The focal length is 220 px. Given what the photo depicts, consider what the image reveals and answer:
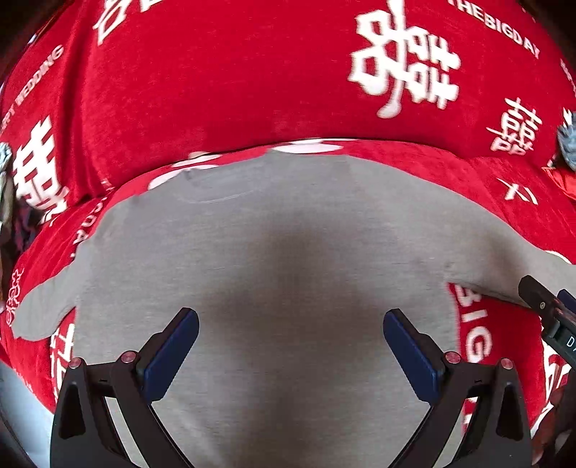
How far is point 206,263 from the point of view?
0.20m

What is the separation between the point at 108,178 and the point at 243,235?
38.1cm

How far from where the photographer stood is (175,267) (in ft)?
0.67

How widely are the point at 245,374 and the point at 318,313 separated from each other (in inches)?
2.91

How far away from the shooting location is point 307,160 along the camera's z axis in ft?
0.90

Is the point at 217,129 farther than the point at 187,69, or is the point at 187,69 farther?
the point at 217,129

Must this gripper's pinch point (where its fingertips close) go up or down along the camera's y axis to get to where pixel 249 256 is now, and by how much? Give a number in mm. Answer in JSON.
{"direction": "up", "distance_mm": 24}

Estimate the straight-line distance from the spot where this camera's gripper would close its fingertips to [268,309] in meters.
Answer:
0.05

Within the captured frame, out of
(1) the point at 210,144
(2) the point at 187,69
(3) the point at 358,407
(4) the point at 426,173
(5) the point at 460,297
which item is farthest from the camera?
(1) the point at 210,144

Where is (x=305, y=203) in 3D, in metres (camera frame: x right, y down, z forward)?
(0.016, -0.044, 0.232)

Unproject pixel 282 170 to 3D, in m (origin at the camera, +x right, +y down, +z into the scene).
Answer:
(-0.009, -0.094, 0.269)

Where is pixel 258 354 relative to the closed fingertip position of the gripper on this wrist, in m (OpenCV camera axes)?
(-0.023, 0.047, 0.022)

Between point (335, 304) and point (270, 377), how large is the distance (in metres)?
0.08

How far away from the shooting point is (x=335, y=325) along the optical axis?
15.9 cm

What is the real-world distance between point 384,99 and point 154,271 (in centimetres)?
36.0

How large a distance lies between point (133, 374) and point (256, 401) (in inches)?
4.27

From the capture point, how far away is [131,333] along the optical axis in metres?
0.16

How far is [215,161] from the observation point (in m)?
0.33

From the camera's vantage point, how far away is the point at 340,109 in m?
0.26

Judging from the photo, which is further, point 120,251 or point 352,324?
point 120,251

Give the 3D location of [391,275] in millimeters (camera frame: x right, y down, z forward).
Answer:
(86, 26, 174)

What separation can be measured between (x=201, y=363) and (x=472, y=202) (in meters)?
0.35

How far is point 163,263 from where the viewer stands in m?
0.21

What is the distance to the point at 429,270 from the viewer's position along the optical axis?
170mm

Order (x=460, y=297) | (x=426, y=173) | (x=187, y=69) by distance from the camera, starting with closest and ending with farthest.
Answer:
(x=460, y=297)
(x=187, y=69)
(x=426, y=173)

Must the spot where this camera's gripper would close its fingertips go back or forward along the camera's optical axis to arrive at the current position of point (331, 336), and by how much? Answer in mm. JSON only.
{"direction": "forward", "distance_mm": 24}

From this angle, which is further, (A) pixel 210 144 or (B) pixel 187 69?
(A) pixel 210 144
